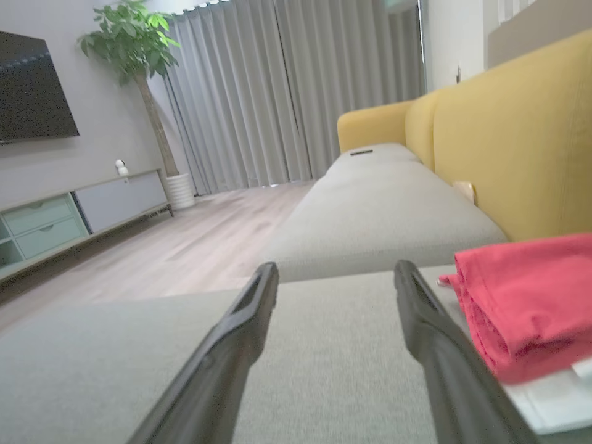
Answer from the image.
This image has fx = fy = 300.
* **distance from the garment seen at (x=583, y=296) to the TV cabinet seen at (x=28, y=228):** 8ft
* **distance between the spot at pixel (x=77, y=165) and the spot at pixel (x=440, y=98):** 9ft
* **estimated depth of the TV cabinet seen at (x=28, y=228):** 6ft
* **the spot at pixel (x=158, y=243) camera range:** 8ft
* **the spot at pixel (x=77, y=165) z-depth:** 9ft
